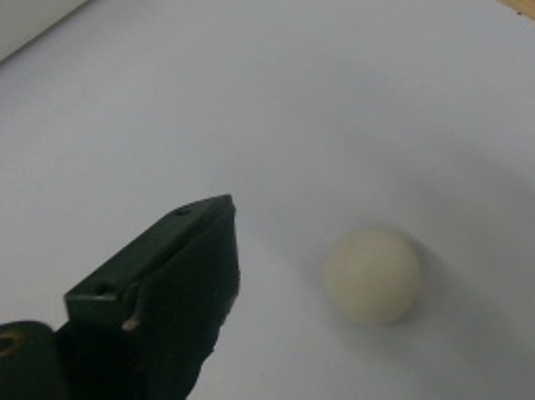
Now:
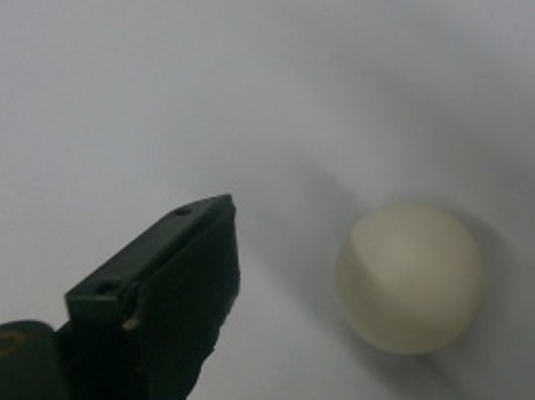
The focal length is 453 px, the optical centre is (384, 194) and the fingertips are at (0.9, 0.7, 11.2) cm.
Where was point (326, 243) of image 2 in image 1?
[313, 256]
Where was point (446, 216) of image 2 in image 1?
[400, 240]
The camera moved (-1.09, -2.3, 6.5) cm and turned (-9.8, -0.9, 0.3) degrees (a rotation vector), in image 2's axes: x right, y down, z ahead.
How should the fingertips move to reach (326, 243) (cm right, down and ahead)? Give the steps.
Match in image 1: (313, 256)
Lens distortion: small
Corrected for the turn = (313, 256) rotated by (9.8, 0.9, -0.3) degrees = (321, 178)
Parallax in y = 178 - 243 = -65 px
Pixels from centre = 178 - 194 = -16 px
Depth = (focal length * move down - pixels from centre * move ahead) / parallax = (453 * (-2.3) - (-16) * 6.5) / (-65) = (-1041.9 - (-104)) / (-65) = -937.9 / (-65) = 14.4 cm
Right of the camera = (x - centre x) * depth / focal length = (326 - 384) * 14.4 / 453 = -1.8 cm
Down from the camera = (y - centre y) * depth / focal length = (243 - 194) * 14.4 / 453 = 1.6 cm
Offset = (right, down, depth) - fingertips = (-1.8, 1.6, 14.4) - (0.9, 0.7, 11.2) = (-2.7, 0.9, 3.2) cm
Would the fingertips close on that exact spot? no
